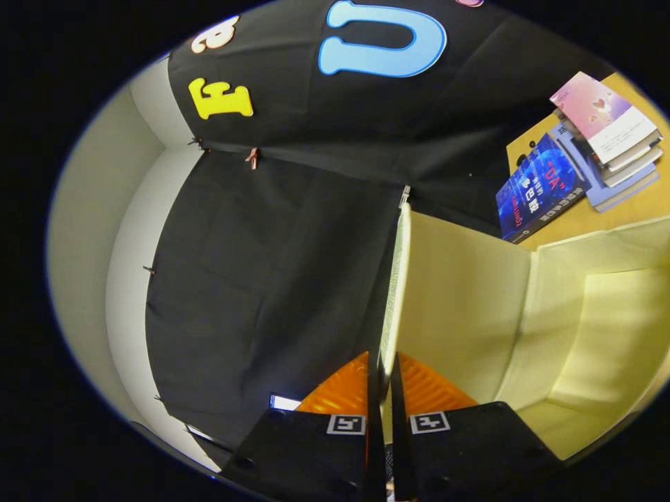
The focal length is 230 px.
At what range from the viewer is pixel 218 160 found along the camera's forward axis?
0.94 m

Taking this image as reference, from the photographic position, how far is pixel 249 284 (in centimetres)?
79.4

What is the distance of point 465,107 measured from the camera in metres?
0.43

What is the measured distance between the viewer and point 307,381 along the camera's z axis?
70.5cm

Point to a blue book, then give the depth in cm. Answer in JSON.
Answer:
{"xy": [538, 189], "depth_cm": 29.4}

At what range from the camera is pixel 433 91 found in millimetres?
425

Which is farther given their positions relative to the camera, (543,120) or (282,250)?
(282,250)

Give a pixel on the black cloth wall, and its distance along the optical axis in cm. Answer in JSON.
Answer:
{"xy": [265, 265], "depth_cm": 79.9}

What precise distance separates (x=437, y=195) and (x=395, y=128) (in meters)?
0.32

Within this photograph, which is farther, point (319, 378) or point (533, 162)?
point (319, 378)

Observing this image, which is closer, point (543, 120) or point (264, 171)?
point (543, 120)

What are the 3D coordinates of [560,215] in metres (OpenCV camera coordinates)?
(0.415, -0.088, 0.270)

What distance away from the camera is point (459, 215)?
73.1 centimetres

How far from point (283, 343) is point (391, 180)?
0.78 metres

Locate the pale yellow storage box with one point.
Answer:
[599, 328]

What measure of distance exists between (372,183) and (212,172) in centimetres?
75.7

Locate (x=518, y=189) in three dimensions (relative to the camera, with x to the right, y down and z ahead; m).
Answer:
(0.393, -0.165, 0.368)

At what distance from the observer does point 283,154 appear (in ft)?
2.82

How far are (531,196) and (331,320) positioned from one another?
2.301 feet

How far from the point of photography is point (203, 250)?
0.85 m
